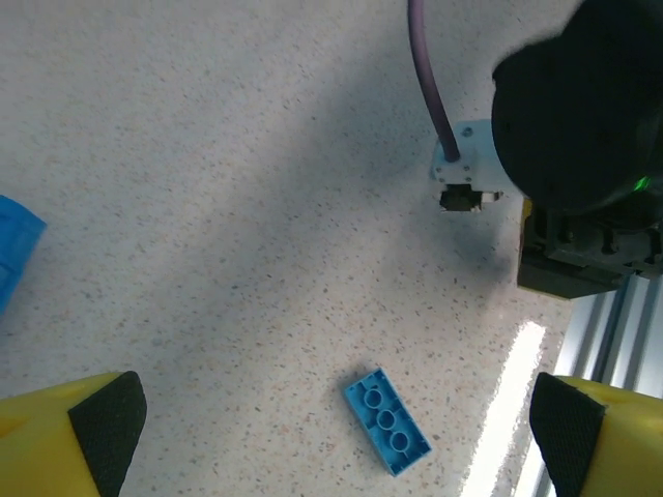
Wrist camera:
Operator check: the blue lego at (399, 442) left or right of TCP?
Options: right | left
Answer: right
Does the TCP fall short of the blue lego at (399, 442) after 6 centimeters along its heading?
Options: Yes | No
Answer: Yes
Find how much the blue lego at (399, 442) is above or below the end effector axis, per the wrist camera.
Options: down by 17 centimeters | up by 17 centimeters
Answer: down by 17 centimeters
